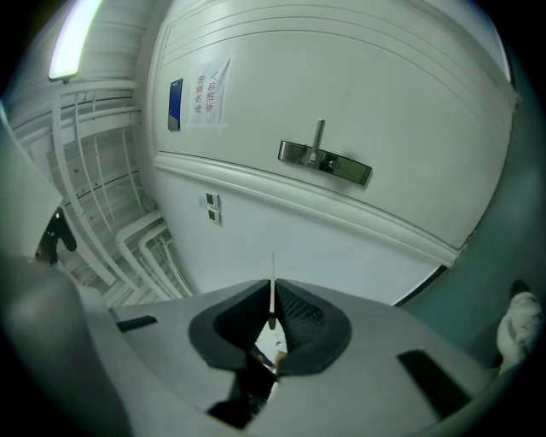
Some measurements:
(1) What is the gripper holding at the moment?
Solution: Nothing
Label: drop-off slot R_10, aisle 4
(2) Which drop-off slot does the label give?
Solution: The label gives drop-off slot R_10.
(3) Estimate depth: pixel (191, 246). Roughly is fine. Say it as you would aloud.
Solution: forty-two inches
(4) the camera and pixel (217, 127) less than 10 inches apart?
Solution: no
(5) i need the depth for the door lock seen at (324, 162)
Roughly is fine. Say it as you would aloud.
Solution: sixteen inches
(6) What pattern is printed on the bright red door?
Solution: The door isn't red; it is a plain, pale whitish colour.
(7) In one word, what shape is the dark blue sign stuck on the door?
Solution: Rectangular
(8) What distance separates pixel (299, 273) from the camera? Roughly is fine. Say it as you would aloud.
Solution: twenty-nine inches
